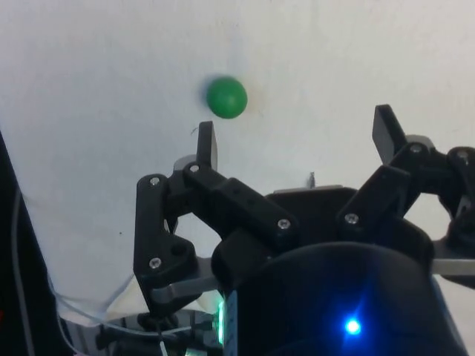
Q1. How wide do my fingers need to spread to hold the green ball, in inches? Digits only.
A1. 1.6

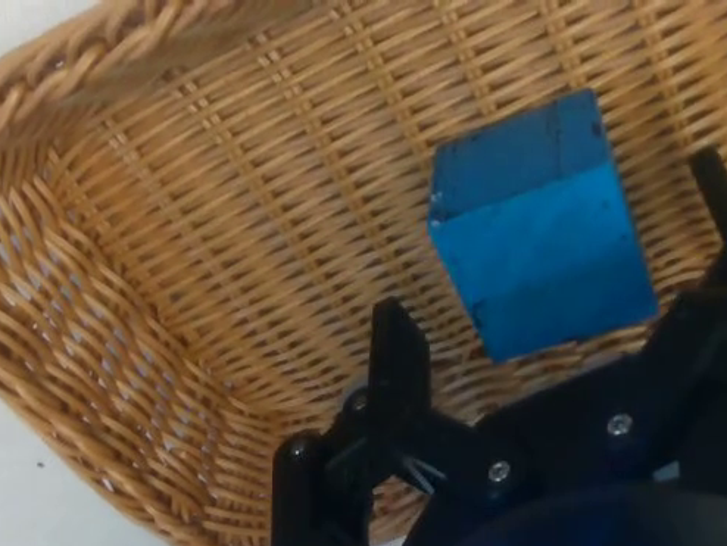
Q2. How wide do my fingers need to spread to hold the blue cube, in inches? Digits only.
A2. 1.9

